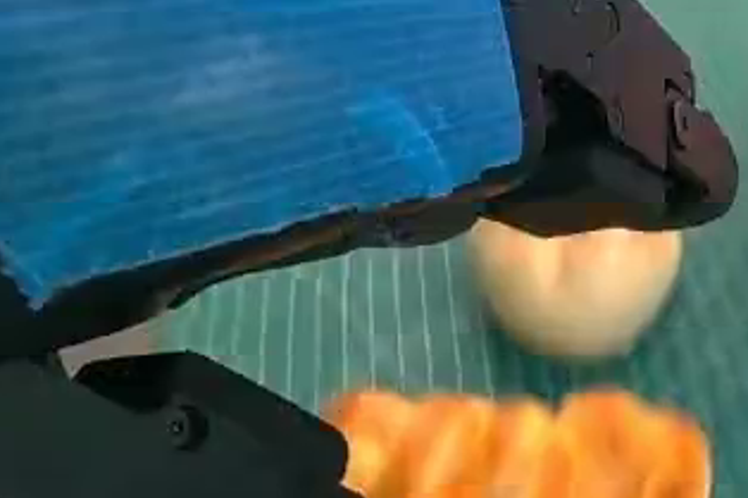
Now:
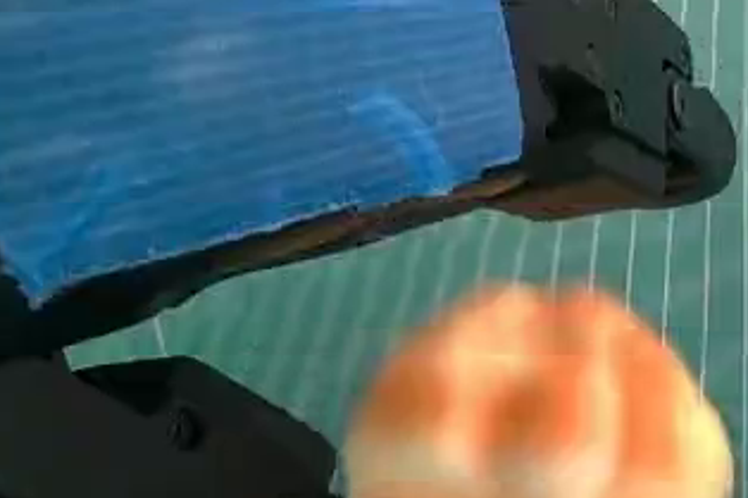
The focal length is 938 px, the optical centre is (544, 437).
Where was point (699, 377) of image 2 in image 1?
hidden
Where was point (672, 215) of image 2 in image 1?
hidden
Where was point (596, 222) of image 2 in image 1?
hidden
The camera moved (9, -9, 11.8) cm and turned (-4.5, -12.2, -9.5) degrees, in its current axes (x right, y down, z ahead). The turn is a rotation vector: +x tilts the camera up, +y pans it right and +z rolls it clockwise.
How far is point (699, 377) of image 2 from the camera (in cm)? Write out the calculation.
Same point in image 1: hidden, so can't triangulate
Depth by eye ≈ 21.4 cm
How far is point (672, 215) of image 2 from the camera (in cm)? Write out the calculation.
Same point in image 1: hidden, so can't triangulate
Depth by eye ≈ 24.2 cm
